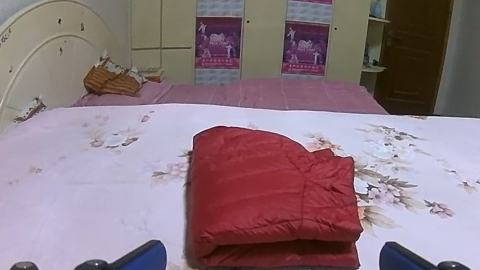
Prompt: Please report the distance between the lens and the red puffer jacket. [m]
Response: roughly 0.326m

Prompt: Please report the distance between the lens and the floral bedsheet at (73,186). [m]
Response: roughly 0.438m

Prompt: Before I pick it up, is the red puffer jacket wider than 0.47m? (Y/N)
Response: N

